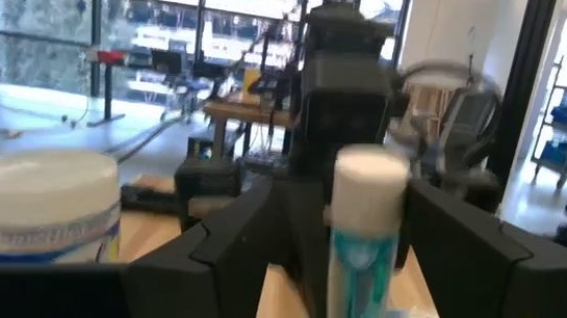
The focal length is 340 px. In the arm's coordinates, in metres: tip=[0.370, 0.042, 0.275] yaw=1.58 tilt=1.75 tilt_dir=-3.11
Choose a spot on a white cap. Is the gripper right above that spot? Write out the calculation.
White cap: at (45, 186)
Spot straight below the gripper: (343, 192)
Error right in the picture: about -0.203 m
Error up in the picture: about 0.134 m
Picture right, in the arm's axes = (cos(yaw), sin(yaw)) = (cos(1.58), sin(1.58)) = (-0.009, 1.000)
Picture up, in the arm's axes = (-sin(yaw), cos(yaw)) = (-1.000, -0.009)
Move = error right * picture right + error up * picture up = -0.203 * (-0.009, 1.000) + 0.134 * (-1.000, -0.009) = (-0.132, -0.204) m
Goal = tip + move = (0.370, 0.042) + (-0.132, -0.204) = (0.238, -0.162) m
Length of the move = sqrt((-0.132)^2 + (-0.204)^2) = 0.243 m
Lined up (within 0.02 m)? 0.243 >= 0.02, so no
